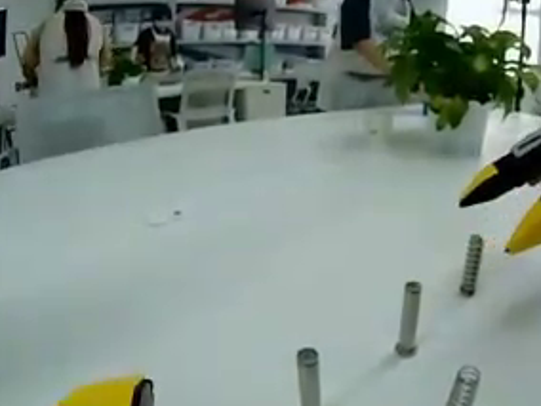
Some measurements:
**How far is the spot at pixel (103, 376) from where the picture was taken? Answer in a sentence.**
The picture puts the spot at pixel (103, 376) at a depth of 262 millimeters.

**Tell me the distance from the viewpoint to the spot at pixel (178, 290). Answer in a sentence.**
Along the camera's viewing axis, the spot at pixel (178, 290) is 372 millimeters out.

**What's the depth of the spot at pixel (229, 79) in this frame? Answer in a sentence.**
The spot at pixel (229, 79) sits 3117 millimeters from the camera.

**From where this photo was taken, how far away is the spot at pixel (421, 204)? Answer in a sentence.**
The depth of the spot at pixel (421, 204) is 549 millimeters.

